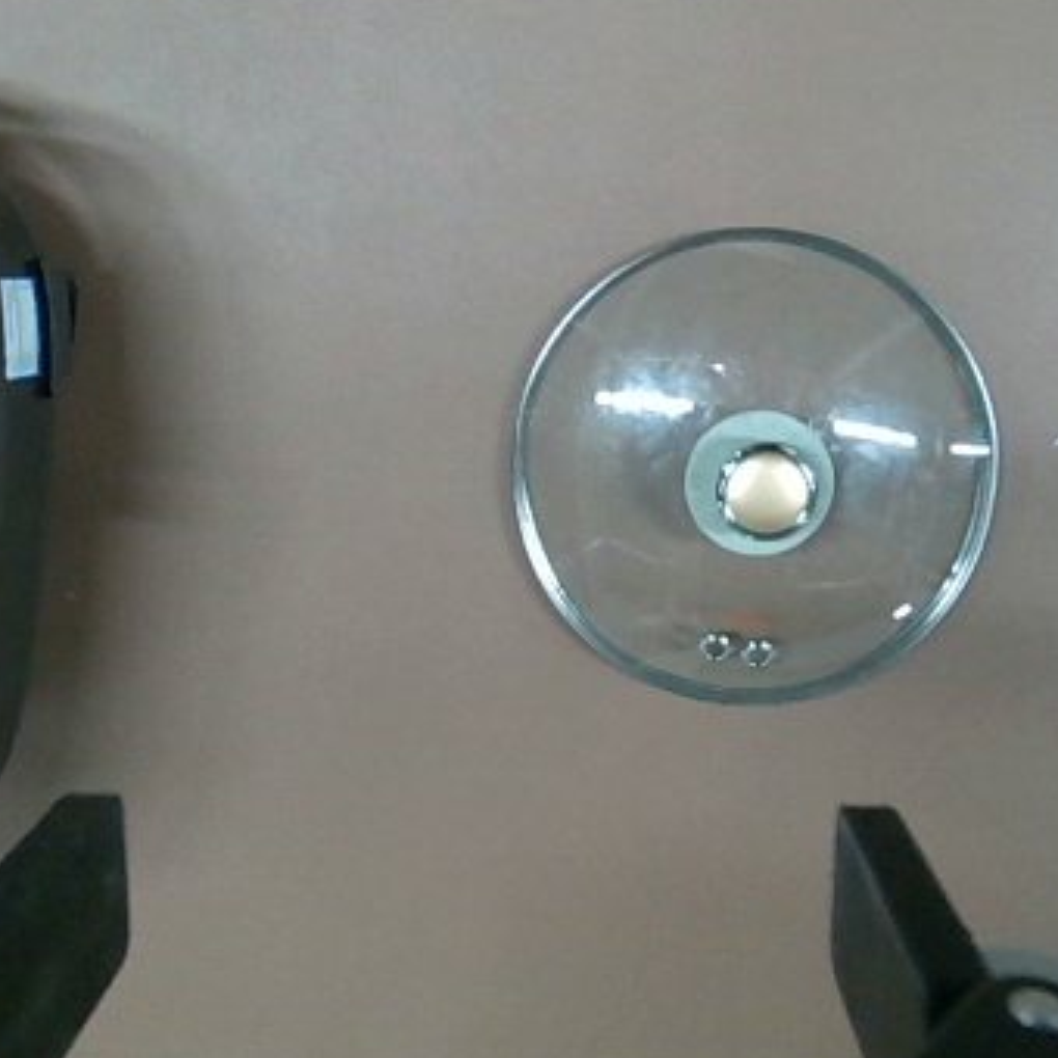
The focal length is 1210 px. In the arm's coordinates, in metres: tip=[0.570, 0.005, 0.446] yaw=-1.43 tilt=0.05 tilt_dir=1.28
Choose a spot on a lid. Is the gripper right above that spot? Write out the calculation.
Lid: at (757, 434)
Going straight down, the gripper lands at: (575, 476)
Gap right in the picture: about 0.086 m
Gap up in the picture: about 0.024 m
Picture right, in the arm's axes = (cos(yaw), sin(yaw)) = (cos(-1.43), sin(-1.43)) = (0.140, -0.990)
Picture up, in the arm's axes = (-sin(yaw), cos(yaw)) = (0.990, 0.140)
Move = gap right * picture right + gap up * picture up = 0.086 * (0.140, -0.990) + 0.024 * (0.990, 0.140) = (0.036, -0.082) m
Goal = tip + move = (0.570, 0.005) + (0.036, -0.082) = (0.606, -0.077) m
Length of the move = sqrt(0.036^2 + (-0.082)^2) = 0.090 m
Lined up (within 0.02 m)? 0.090 >= 0.02, so no
